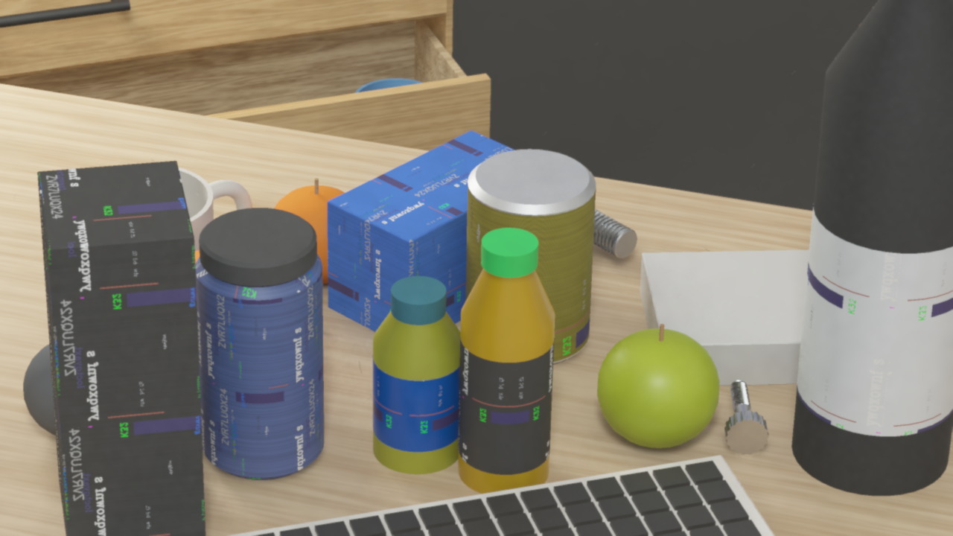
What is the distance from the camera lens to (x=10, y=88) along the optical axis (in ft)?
6.400

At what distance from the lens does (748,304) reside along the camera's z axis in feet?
5.473

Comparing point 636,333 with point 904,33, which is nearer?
point 904,33

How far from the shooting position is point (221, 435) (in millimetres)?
1542

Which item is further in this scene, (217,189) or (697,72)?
(697,72)

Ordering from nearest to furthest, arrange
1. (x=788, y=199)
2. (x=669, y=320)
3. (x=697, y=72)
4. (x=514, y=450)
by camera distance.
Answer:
(x=514, y=450) < (x=669, y=320) < (x=788, y=199) < (x=697, y=72)

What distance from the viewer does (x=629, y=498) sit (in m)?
1.525

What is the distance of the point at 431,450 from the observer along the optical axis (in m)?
1.557

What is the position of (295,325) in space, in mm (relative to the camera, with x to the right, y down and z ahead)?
(-97, 31, 1507)

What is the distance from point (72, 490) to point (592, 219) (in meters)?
0.355

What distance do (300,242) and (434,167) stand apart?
0.223m

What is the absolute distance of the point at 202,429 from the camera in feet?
5.117

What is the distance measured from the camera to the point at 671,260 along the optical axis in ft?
5.611

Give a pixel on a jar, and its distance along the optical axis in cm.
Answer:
(260, 343), 150.4 cm

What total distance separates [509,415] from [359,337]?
190mm

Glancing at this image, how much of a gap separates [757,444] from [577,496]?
123 mm

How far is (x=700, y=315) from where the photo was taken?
1657mm

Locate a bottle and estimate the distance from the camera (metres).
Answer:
(416, 380), 1.532 metres

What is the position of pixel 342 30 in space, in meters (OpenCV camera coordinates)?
(-0.135, -0.238, 2.843)
